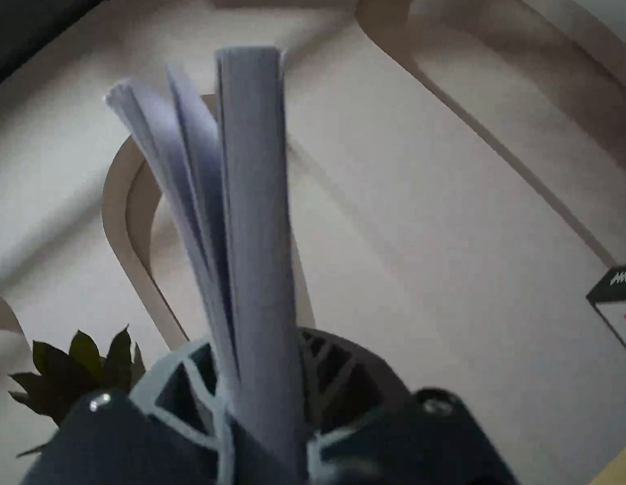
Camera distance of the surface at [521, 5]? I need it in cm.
The surface at [521, 5] sits about 166.1 cm away.
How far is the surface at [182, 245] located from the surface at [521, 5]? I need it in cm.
approx 187.4 cm
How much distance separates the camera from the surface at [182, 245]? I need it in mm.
Its depth is about 1577 mm.
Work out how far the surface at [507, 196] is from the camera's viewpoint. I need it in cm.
Close to 129.9 cm.
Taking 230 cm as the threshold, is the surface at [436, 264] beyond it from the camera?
nope
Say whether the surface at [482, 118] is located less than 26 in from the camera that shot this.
nope
